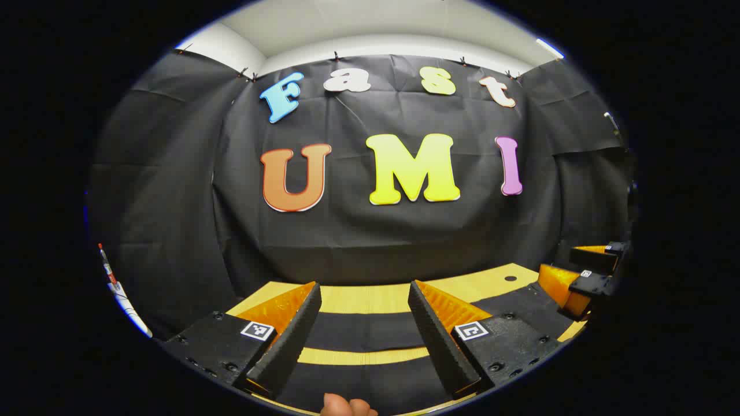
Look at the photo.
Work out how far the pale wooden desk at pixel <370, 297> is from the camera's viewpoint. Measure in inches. That's 21.3 in.
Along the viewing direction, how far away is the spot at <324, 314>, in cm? Maybe 42.9 cm.
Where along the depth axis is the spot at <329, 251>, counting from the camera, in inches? Depth: 25.1 in.
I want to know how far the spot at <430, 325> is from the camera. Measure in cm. It's 8.2 cm away.
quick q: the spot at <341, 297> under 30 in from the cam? Yes
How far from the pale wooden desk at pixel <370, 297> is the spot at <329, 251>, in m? They're about 0.235 m apart.
